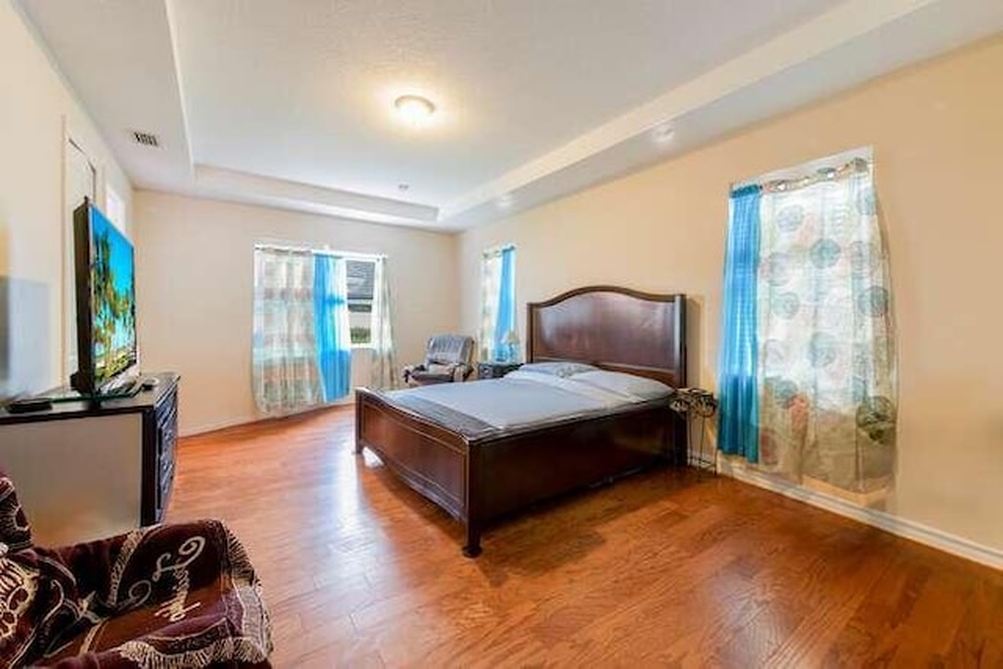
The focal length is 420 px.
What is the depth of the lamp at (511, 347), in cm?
511.1
